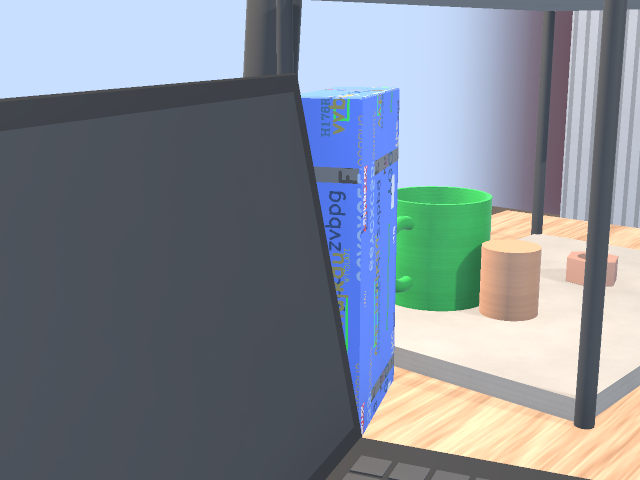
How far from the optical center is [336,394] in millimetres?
426

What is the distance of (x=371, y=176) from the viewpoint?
45.6 centimetres

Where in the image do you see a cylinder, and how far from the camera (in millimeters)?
[510, 279], 620 millimeters

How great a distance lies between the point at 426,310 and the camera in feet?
2.135

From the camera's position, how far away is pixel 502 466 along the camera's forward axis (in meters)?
0.418

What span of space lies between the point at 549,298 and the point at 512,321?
0.230 ft

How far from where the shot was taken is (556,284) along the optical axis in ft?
2.363

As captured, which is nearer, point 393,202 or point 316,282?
point 316,282

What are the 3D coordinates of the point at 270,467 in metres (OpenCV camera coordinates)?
(-0.020, 0.094, 0.359)

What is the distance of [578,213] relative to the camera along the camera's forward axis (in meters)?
1.244

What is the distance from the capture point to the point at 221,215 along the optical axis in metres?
0.343

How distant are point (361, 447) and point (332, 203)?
12.4 centimetres

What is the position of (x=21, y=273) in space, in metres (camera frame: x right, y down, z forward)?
(-0.083, 0.009, 0.242)

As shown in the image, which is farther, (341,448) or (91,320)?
(341,448)

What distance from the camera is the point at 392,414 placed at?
50.5cm

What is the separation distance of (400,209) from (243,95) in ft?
0.962

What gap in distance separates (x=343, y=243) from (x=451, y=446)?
0.125 m

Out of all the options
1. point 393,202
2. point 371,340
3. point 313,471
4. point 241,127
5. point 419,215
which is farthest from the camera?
point 419,215
